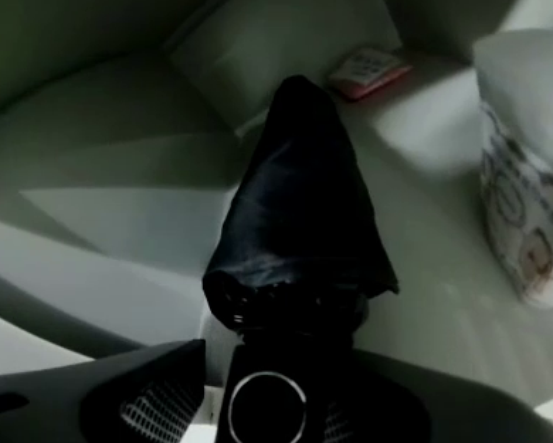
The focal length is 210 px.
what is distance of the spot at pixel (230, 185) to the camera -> Approximately 0.280 m.
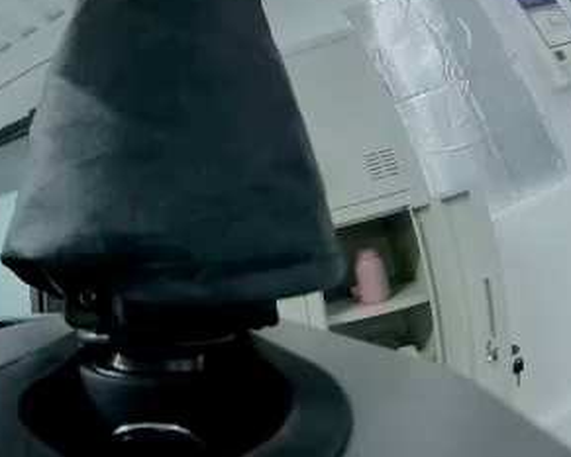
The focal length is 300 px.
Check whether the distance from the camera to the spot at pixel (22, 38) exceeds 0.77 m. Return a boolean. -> True
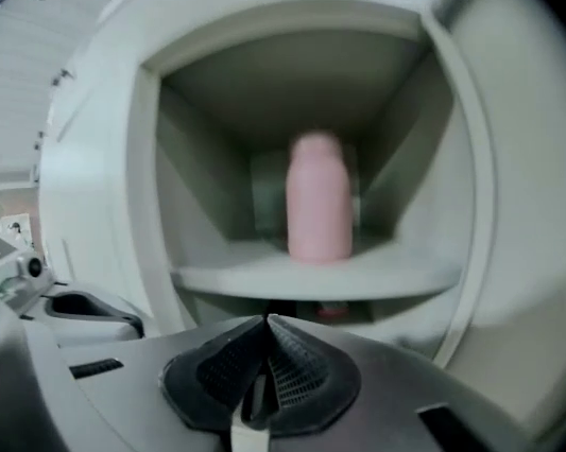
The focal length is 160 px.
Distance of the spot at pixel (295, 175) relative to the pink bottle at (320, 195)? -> Approximately 0.038 m.
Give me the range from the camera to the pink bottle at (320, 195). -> Approximately 0.163 m.
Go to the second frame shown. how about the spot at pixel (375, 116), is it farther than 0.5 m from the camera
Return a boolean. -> True
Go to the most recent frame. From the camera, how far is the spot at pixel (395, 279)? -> Approximately 0.129 m.
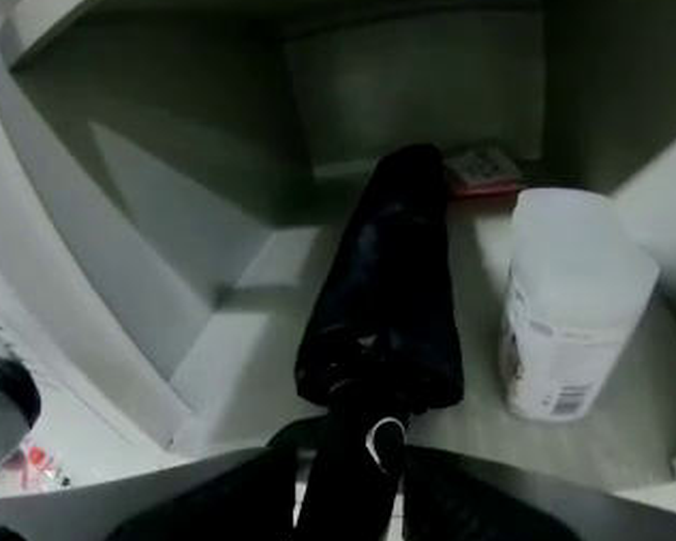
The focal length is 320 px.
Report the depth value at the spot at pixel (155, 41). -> Approximately 0.180 m.
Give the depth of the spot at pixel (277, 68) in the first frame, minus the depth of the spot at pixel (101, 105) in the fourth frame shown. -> 0.143 m.
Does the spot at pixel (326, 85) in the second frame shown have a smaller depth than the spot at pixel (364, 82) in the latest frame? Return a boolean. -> False
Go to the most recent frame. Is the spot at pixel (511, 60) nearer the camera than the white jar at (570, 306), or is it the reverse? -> The white jar at (570, 306).
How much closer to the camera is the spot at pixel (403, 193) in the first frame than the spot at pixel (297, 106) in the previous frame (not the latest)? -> 0.109 m.
